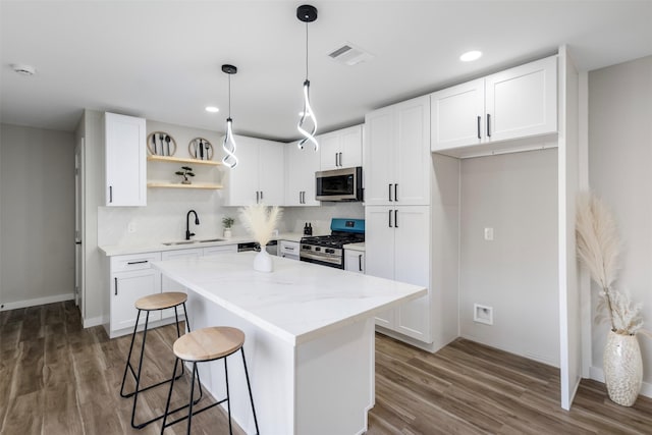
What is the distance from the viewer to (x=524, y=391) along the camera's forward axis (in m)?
2.40

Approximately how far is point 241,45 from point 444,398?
9.44 ft

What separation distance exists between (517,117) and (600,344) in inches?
75.8

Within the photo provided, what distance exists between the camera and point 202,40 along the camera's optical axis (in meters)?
2.14

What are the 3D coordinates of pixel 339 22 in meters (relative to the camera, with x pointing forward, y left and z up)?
(1.93, -0.08, 1.17)

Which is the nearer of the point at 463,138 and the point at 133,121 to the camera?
the point at 463,138

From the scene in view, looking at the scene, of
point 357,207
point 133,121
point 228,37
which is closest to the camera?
point 228,37

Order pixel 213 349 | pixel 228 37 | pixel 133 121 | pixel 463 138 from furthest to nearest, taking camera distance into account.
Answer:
pixel 133 121
pixel 463 138
pixel 228 37
pixel 213 349

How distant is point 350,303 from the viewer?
1.56 metres

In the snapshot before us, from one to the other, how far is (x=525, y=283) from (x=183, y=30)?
11.0 feet

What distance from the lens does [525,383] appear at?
98.8 inches

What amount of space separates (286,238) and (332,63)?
265 centimetres

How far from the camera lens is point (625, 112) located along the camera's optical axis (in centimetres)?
240

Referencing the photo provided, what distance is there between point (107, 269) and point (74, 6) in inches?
103

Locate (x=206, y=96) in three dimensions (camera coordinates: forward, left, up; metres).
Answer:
(3.20, 1.19, 1.21)

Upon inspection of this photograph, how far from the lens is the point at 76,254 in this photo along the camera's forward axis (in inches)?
177

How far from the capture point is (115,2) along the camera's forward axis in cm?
175

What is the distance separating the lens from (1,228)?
4.25 meters

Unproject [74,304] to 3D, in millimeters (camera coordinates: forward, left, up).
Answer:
(4586, 3579, -1234)

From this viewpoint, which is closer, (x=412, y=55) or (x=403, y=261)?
(x=412, y=55)

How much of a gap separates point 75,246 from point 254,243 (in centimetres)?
260

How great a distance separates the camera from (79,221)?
13.7 feet

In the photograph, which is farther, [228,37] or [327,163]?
[327,163]
